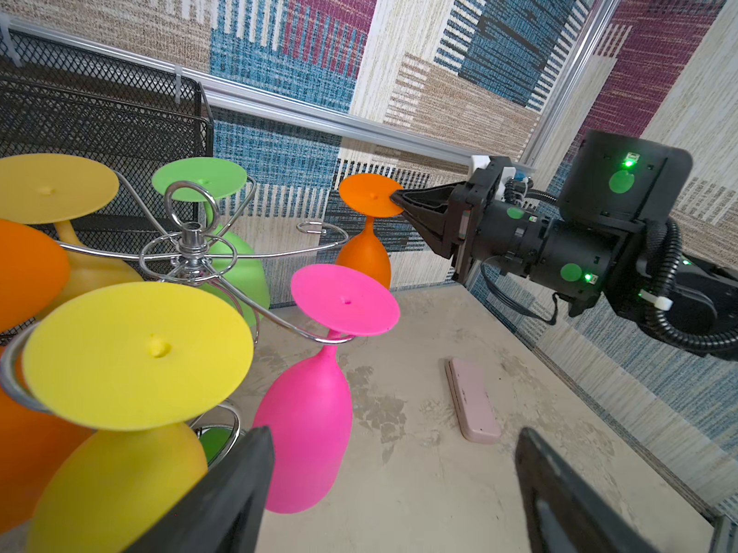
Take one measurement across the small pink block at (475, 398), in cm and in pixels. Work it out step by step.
Actual size ≈ 7.1 cm
Edges: (453, 406), (487, 395)
Size in the image = √((487 - 453)² + (406 - 395)²) = 36 px
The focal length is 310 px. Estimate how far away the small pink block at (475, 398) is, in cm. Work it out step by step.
Distance from the camera = focal length × actual size / size in the image = 310 × 7.1 / 36 = 61.1 cm
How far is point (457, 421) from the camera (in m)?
0.579
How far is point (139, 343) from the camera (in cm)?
12.6
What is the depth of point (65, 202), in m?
0.198
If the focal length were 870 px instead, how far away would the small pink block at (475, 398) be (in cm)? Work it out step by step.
Distance from the camera = focal length × actual size / size in the image = 870 × 7.1 / 36 = 171.6 cm
